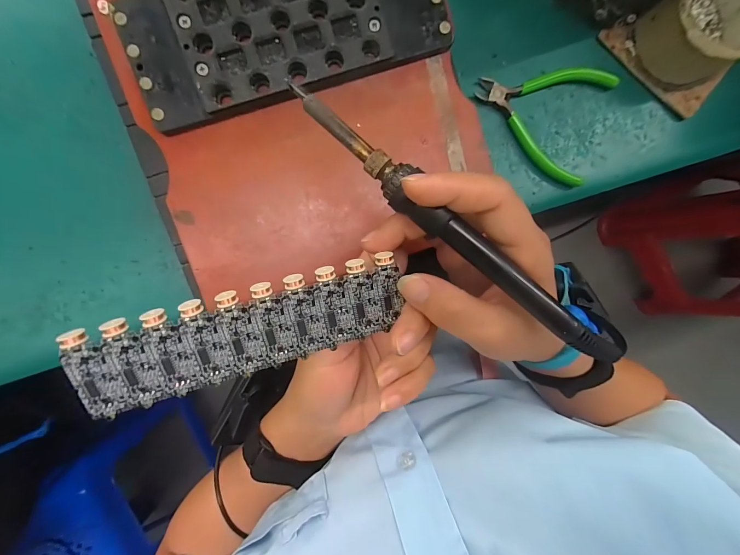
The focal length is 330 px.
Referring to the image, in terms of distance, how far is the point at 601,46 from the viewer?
279 mm

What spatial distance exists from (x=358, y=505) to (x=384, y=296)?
12.6 cm

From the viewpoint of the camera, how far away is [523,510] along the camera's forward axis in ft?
0.57

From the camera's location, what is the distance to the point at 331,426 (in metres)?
0.21

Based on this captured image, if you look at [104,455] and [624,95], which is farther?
[104,455]

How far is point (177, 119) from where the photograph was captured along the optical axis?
21.7 cm

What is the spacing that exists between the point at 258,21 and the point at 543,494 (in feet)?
1.06

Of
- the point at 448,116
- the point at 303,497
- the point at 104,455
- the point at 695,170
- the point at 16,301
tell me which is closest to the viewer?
the point at 303,497

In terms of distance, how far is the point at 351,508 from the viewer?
194 mm

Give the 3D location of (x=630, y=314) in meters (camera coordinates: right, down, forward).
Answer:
(0.919, 0.130, 1.158)

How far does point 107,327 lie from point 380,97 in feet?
0.70

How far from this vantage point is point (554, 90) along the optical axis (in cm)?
28.2

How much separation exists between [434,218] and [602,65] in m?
0.26

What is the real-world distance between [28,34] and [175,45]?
0.424 feet

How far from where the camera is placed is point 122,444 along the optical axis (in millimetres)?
633

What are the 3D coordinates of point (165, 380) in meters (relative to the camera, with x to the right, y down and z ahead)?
(-0.098, 0.049, 0.157)

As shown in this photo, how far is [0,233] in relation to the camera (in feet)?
0.83

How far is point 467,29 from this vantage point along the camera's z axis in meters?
0.27

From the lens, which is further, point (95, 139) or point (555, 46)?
point (555, 46)

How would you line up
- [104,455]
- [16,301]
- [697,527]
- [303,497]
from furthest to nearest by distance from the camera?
[104,455], [16,301], [303,497], [697,527]

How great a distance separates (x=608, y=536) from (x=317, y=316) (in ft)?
0.57

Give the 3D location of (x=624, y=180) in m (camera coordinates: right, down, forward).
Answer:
(0.232, -0.088, 0.299)

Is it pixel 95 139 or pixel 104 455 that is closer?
pixel 95 139
